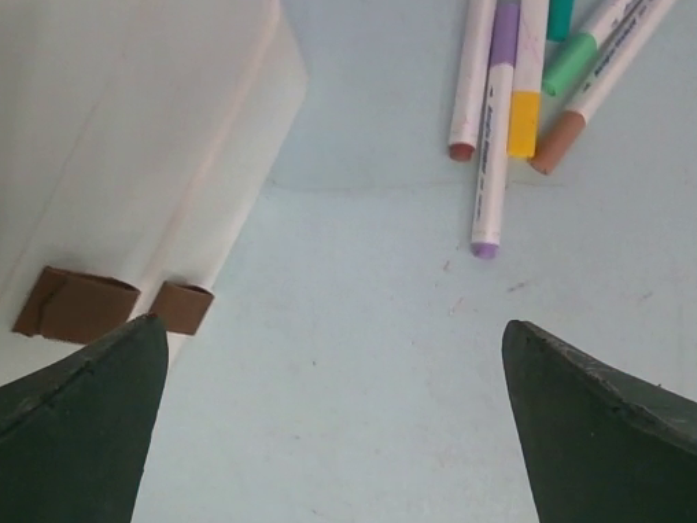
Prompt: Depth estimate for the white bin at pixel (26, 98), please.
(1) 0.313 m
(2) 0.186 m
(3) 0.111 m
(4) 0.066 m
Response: 3

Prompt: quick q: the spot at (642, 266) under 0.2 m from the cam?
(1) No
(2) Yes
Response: 1

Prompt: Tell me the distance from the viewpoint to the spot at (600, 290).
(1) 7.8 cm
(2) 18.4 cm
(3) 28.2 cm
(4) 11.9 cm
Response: 3

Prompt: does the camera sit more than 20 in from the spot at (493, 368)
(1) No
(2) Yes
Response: 1

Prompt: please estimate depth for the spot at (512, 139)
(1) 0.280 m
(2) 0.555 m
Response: 1

